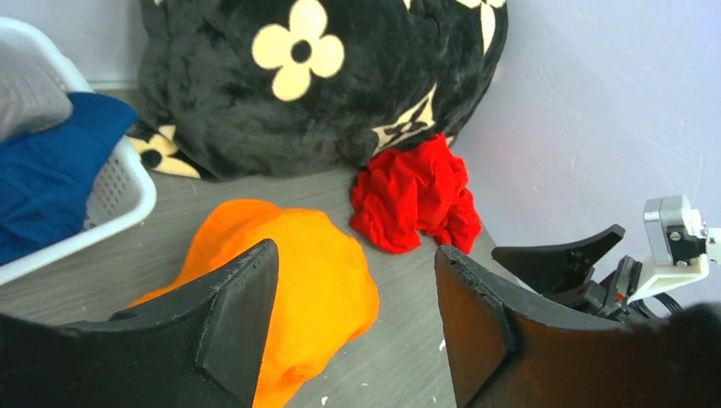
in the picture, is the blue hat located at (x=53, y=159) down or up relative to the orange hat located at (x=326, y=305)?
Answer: up
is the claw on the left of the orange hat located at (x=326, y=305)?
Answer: no
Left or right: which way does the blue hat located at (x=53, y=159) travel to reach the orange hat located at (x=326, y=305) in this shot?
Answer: right
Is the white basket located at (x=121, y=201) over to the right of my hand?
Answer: no
